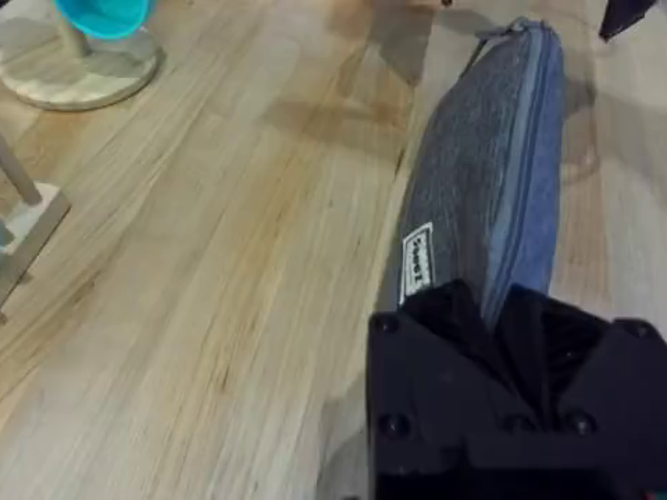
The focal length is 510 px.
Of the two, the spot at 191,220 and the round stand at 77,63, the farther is the round stand at 77,63.
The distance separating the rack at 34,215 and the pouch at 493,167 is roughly 23.0 cm.
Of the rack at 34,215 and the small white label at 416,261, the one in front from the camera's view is the small white label.
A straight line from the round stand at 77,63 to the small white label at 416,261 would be 27.3 cm long.
